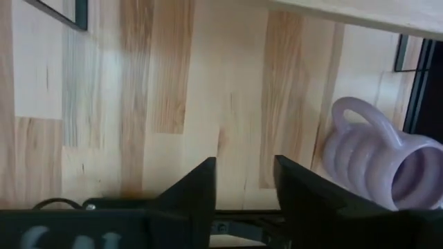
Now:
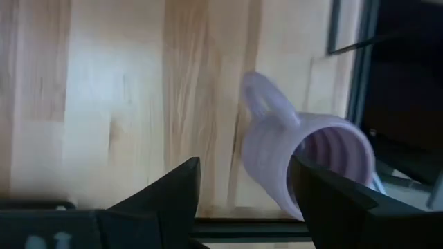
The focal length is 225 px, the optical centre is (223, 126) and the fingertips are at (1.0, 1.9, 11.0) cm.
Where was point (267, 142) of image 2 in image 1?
[364, 154]
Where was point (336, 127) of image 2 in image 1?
[429, 147]
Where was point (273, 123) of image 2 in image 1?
[370, 139]
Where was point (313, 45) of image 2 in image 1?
[382, 63]
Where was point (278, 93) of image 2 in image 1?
[381, 117]
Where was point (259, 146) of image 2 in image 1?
[355, 157]
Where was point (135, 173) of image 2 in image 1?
[237, 174]
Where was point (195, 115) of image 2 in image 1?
[286, 124]
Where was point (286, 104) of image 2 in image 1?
[389, 127]
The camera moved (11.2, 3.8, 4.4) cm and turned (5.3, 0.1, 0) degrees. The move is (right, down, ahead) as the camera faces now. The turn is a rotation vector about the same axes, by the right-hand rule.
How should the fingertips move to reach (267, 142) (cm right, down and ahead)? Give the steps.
In image 1: (364, 154)
Lens distortion: small
With the camera's turn undone = (364, 154) rotated by (-5.3, -0.1, 0) degrees = (366, 175)
Disparity in x = 366 - 267 = 99 px
Pixels from centre = 366 - 223 = 143 px
Depth = (focal length · move right - pixels from centre · move ahead) / disparity = (225 · 11.2 - 143 · 4.4) / 99 = (2520 - 629.2) / 99 = 1890.8 / 99 = 19.1 cm
Right of the camera = (x - centre x) · depth / focal length = (267 - 223) · 19.1 / 225 = 3.7 cm
Down from the camera = (y - centre y) · depth / focal length = (142 - 126) · 19.1 / 225 = 1.4 cm
From the fingertips = (right, down, depth) - fingertips = (3.7, 1.4, 19.1) - (1.0, 1.9, 11.0) = (2.7, -0.5, 8.1) cm
Between the fingers? no
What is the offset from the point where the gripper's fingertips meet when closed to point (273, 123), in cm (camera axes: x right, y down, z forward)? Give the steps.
In image 1: (370, 139)
Lens distortion: small
With the camera's turn undone = (370, 139) rotated by (-5.3, -0.1, 0) degrees = (371, 160)
Disparity in x = 371 - 273 = 98 px
Pixels from centre = 371 - 223 = 148 px
Depth = (focal length · move right - pixels from centre · move ahead) / disparity = (225 · 11.2 - 148 · 4.4) / 98 = (2520 - 651.2) / 98 = 1868.8 / 98 = 19.1 cm
Right of the camera = (x - centre x) · depth / focal length = (273 - 223) · 19.1 / 225 = 4.2 cm
Down from the camera = (y - centre y) · depth / focal length = (123 - 126) · 19.1 / 225 = -0.3 cm
From the fingertips = (right, down, depth) - fingertips = (4.2, -0.3, 19.1) - (1.0, 1.9, 11.0) = (3.2, -2.2, 8.1) cm
Between the fingers? no
